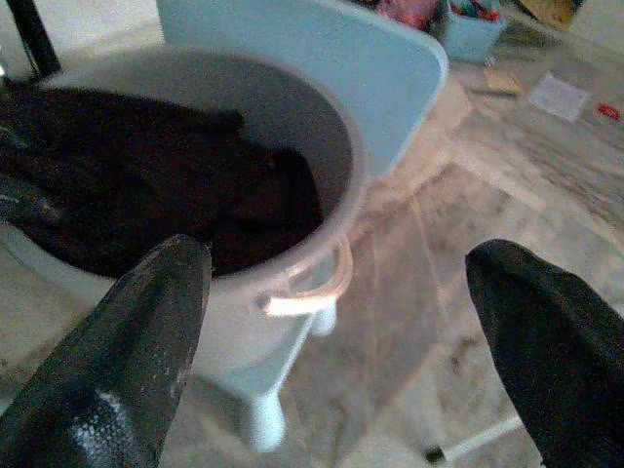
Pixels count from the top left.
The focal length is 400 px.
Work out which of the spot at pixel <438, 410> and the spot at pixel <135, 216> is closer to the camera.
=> spot at pixel <135, 216>
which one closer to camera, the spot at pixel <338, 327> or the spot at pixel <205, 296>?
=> spot at pixel <205, 296>
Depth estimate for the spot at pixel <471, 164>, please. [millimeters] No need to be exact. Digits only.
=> 1258
